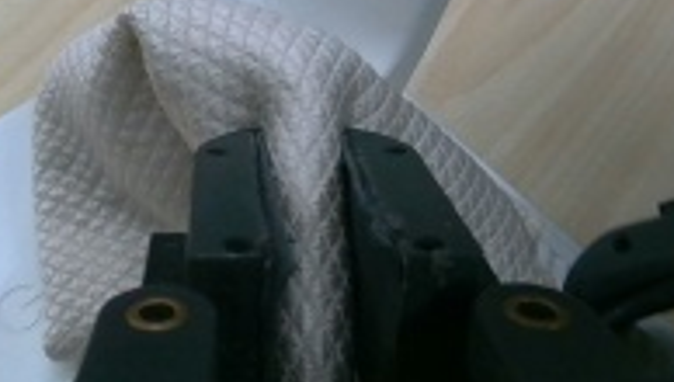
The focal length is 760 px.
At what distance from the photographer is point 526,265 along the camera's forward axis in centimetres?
13.2

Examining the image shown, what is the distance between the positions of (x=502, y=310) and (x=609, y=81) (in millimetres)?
155

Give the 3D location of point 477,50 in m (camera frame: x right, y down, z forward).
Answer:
(0.038, -0.039, 0.211)

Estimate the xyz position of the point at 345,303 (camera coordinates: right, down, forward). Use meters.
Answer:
(0.001, 0.013, 0.091)

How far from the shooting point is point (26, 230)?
15.0 centimetres

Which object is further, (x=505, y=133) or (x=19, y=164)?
(x=505, y=133)

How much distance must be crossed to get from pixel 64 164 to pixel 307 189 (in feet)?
0.189

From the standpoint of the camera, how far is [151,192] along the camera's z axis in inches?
5.02

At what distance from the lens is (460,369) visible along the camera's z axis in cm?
8.0

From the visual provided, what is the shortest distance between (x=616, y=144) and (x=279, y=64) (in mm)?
126

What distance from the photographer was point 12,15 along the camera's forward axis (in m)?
0.199

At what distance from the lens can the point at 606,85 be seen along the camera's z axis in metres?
0.210

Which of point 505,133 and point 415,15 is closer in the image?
point 415,15

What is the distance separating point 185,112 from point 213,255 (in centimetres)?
3.9

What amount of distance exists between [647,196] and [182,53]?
0.132 m

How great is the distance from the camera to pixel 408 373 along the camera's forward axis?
8.0 cm

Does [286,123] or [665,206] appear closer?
[286,123]

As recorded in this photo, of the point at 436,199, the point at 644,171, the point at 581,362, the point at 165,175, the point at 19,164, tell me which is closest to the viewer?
the point at 581,362

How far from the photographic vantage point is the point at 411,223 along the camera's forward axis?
83mm

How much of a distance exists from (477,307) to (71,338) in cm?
8.3

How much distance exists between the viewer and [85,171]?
131mm

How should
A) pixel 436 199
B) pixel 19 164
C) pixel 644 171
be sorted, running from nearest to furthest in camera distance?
pixel 436 199 → pixel 19 164 → pixel 644 171

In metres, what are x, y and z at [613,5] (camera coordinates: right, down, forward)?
(0.079, -0.054, 0.227)
